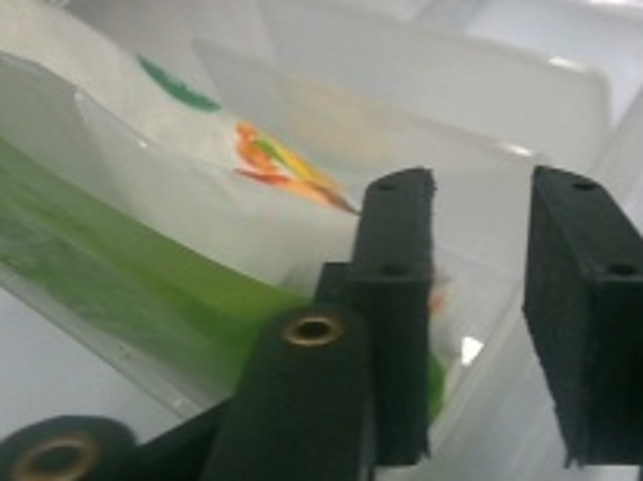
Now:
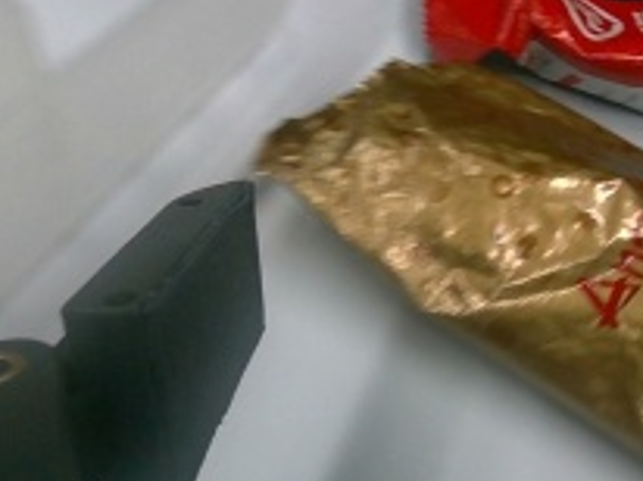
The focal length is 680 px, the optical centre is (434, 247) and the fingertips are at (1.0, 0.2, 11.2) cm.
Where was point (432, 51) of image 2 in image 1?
out of view
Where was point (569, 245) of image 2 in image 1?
out of view
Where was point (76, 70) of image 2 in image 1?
[627, 122]
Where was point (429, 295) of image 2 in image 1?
out of view
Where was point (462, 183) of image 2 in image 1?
out of view
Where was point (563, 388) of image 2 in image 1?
out of view
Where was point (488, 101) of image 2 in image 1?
out of view
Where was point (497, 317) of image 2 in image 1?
out of view
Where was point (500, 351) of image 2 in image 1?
out of view
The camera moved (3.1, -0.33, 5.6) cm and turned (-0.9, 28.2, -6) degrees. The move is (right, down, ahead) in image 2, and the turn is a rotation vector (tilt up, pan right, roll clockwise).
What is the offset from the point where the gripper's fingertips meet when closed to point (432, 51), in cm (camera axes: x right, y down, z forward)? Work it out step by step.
In image 1: out of view, so can't triangulate
Depth ~ 22.2 cm
Right of the camera = (x - centre x) * depth / focal length = (432 - 434) * 22.2 / 680 = -0.1 cm
Down from the camera = (y - centre y) * depth / focal length = (51 - 247) * 22.2 / 680 = -6.4 cm
Offset = (right, down, depth) - fingertips = (-0.1, -6.4, 22.2) - (1.0, 0.2, 11.2) = (-1.1, -6.6, 11.0) cm
Between the fingers? no
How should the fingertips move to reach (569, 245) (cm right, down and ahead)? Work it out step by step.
In image 1: out of view, so can't triangulate
Depth ~ 16.2 cm
Right of the camera = (x - centre x) * depth / focal length = (569 - 434) * 16.2 / 680 = 3.2 cm
Down from the camera = (y - centre y) * depth / focal length = (245 - 247) * 16.2 / 680 = 0.0 cm
Offset = (right, down, depth) - fingertips = (3.2, 0.0, 16.2) - (1.0, 0.2, 11.2) = (2.2, -0.2, 5.0) cm
Between the fingers? no
